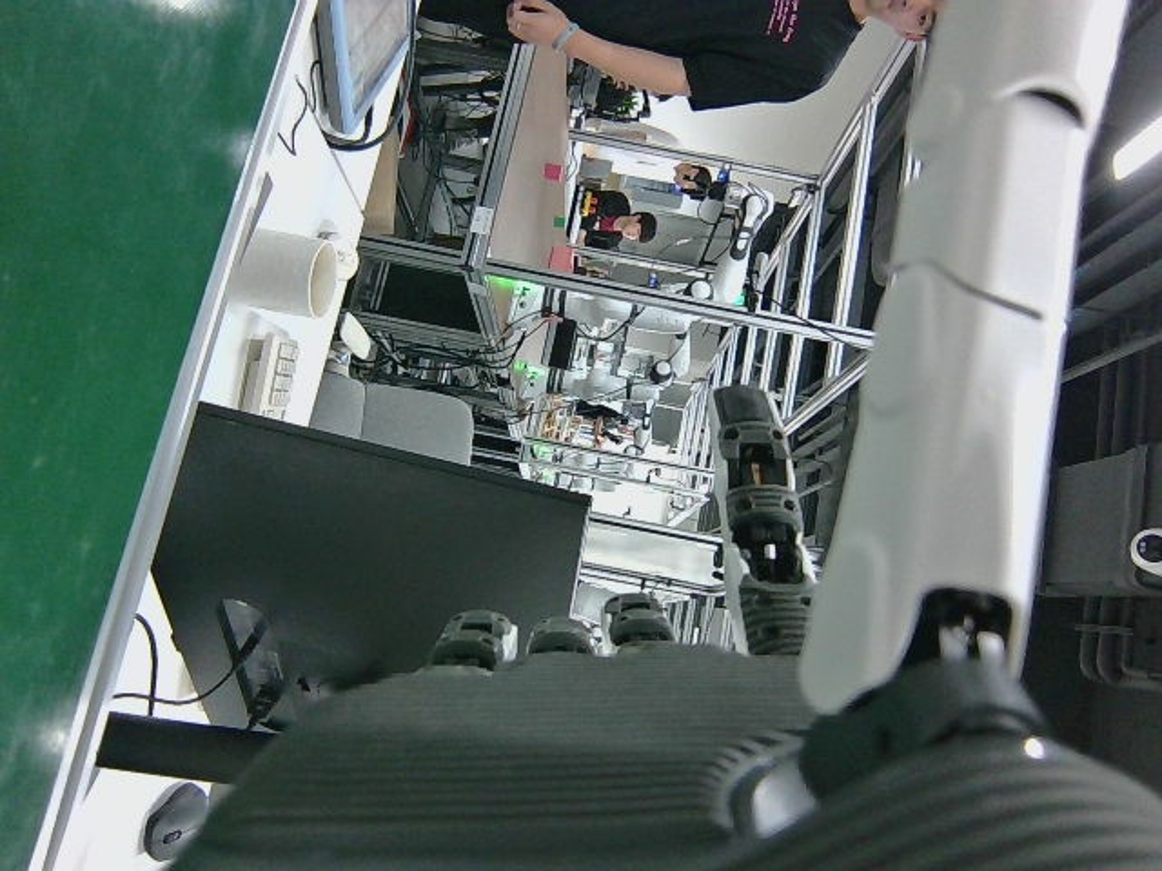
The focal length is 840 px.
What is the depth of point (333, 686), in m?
0.688
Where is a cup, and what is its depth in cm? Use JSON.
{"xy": [284, 273], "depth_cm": 85.7}
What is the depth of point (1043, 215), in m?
0.111
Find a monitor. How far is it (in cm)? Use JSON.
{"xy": [340, 545], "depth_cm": 56.8}
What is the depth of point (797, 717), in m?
0.121
